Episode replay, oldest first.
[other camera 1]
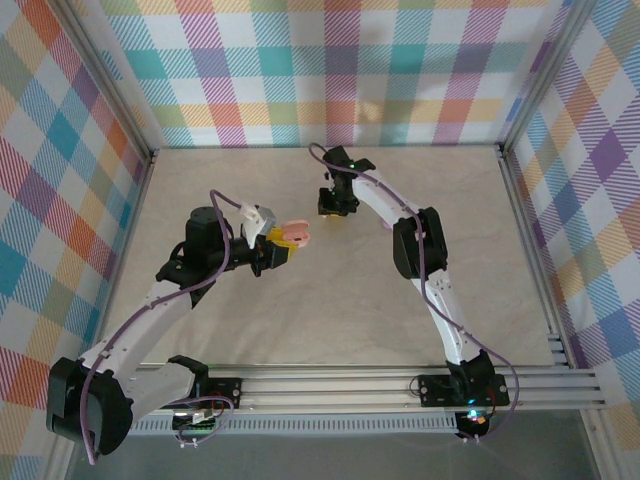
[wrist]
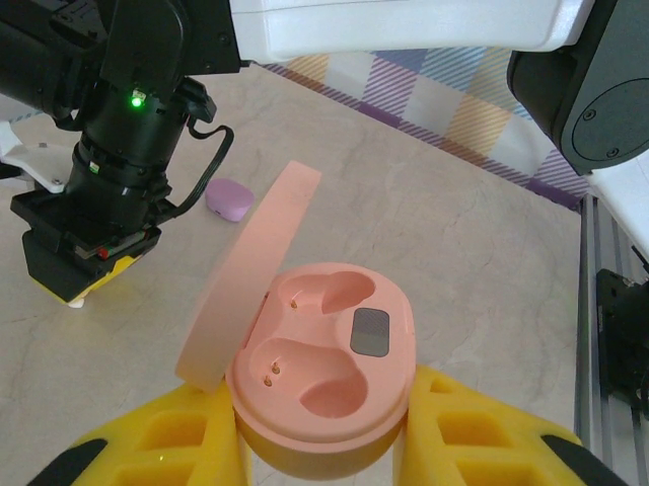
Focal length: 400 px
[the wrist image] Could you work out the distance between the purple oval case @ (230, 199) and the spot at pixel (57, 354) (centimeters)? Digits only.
21.8

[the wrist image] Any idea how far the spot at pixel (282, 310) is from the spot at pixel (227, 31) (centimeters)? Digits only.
16.6

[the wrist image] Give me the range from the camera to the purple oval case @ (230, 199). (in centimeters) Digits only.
44.1

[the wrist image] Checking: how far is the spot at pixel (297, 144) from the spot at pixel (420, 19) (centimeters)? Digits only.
40.4

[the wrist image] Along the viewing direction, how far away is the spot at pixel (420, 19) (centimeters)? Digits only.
20.4

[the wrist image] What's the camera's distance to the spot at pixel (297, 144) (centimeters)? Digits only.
59.8

